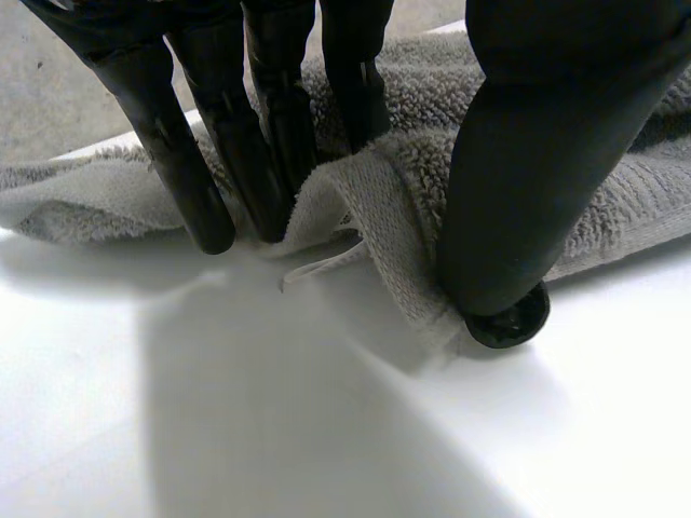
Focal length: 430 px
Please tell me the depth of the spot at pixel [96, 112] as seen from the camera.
54.3 cm

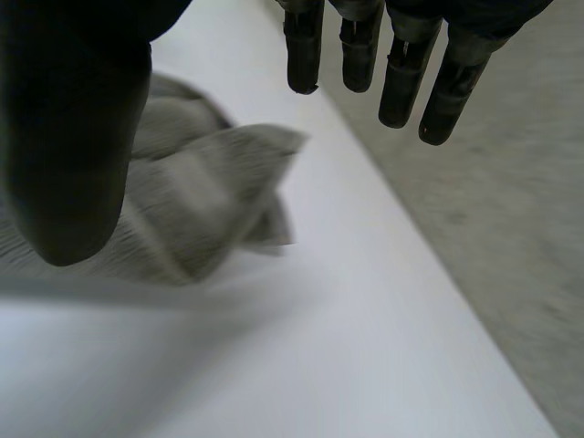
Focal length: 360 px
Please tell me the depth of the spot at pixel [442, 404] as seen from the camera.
46.4 cm

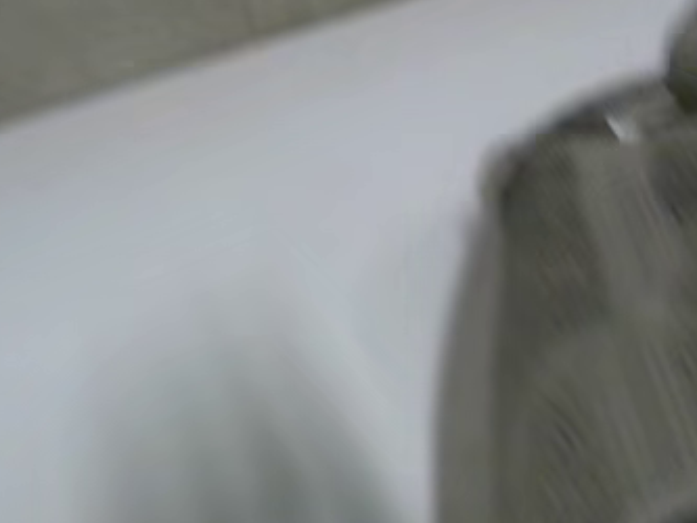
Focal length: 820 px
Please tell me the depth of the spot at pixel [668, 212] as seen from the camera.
30.6 cm

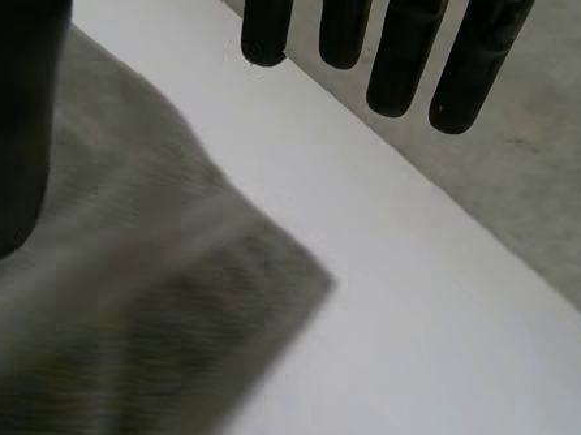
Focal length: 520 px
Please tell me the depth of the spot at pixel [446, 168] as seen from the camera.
68.3 cm

